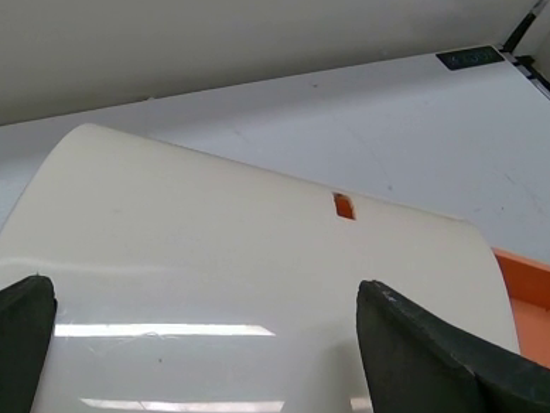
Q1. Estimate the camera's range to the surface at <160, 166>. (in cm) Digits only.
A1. 19.2

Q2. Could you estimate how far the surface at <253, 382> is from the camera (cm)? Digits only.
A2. 14.7

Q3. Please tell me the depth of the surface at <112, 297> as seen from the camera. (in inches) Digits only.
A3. 5.9

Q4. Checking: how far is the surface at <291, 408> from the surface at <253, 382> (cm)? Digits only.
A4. 1.2

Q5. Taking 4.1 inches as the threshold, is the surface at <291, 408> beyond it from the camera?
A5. Yes.

